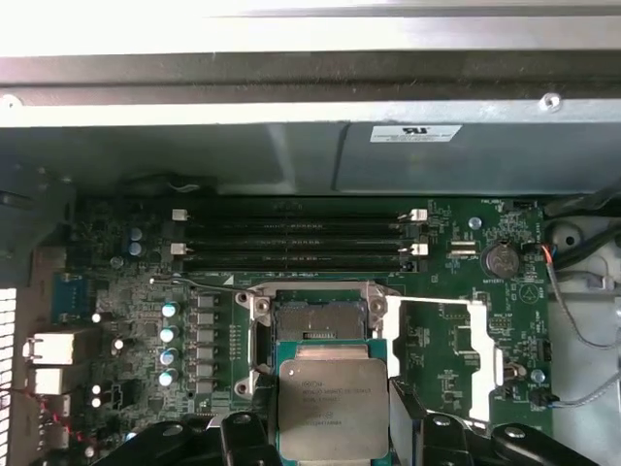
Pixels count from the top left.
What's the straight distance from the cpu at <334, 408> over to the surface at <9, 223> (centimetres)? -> about 16.4 cm
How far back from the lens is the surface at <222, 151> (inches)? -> about 6.7 in
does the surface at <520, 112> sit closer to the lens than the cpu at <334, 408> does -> yep
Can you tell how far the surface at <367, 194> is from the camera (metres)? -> about 0.241 m
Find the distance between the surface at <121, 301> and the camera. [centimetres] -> about 24.2 cm
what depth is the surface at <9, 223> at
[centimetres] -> about 17.2 cm
